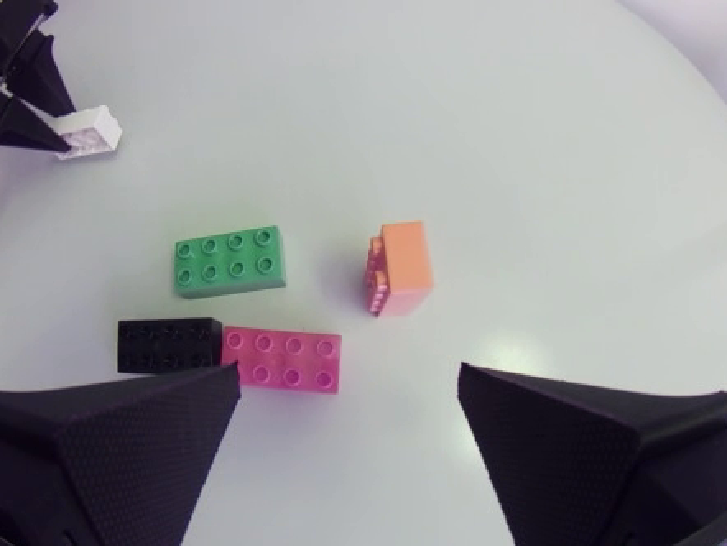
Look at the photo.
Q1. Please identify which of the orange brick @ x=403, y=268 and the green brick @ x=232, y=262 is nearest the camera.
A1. the orange brick

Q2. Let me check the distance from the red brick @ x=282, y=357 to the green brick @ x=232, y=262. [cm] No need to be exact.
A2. 6 cm

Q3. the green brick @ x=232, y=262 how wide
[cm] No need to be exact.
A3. 3 cm

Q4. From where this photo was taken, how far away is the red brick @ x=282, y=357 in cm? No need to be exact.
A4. 19 cm

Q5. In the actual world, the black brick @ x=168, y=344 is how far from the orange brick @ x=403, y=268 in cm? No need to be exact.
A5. 13 cm

